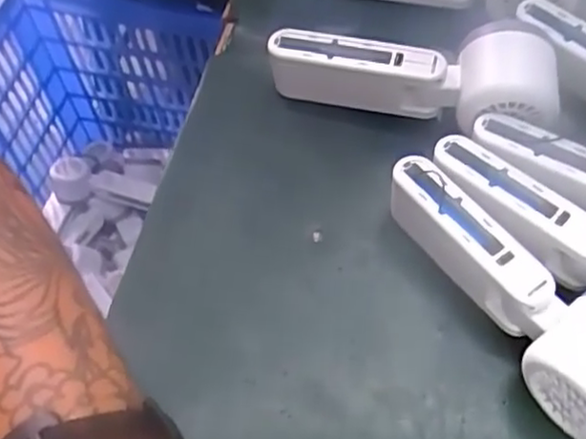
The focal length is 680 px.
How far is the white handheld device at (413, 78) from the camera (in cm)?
39.1
